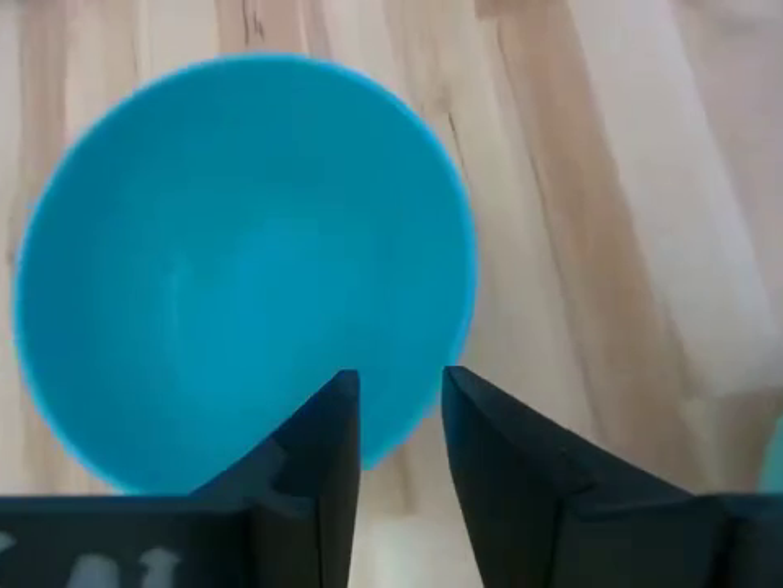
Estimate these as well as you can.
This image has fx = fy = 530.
L/R of the blue bowl seen at 248,258 w.r.t. gripper: left
remaining gripper advance to the blue bowl seen at 248,258 (cm): 12.7
